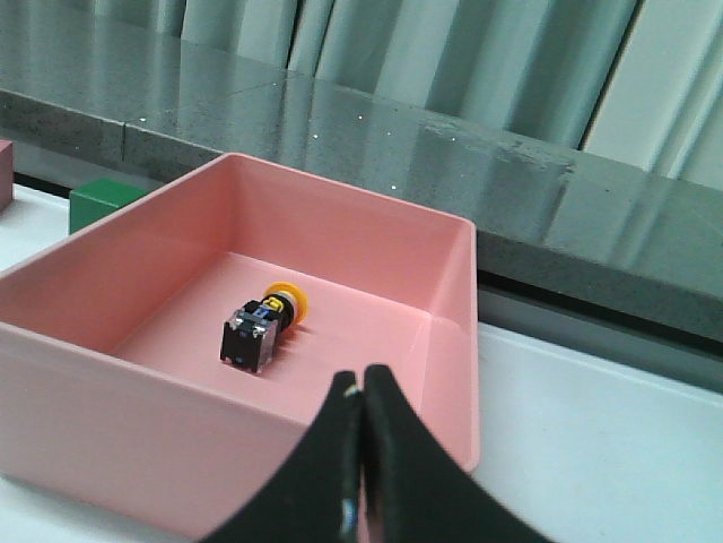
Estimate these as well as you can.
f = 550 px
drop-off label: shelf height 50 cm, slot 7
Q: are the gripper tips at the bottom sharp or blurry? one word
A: blurry
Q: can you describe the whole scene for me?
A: an open pink bin sits on a white table with a small black part with a yellow ring lying inside it. behind it there's a shiny dark stone ledge with pale vertical panels above, and a green box sits off to the left. dark gripper tips poke in from the bottom of the view.
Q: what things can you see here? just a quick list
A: pink bin, small black and yellow part, green box, white table, dark stone ledge, gripper tips
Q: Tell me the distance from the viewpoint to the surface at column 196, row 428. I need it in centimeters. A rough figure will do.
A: around 23 cm
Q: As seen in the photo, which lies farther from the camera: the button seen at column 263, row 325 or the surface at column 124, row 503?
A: the button seen at column 263, row 325
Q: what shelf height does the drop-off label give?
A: 50 cm
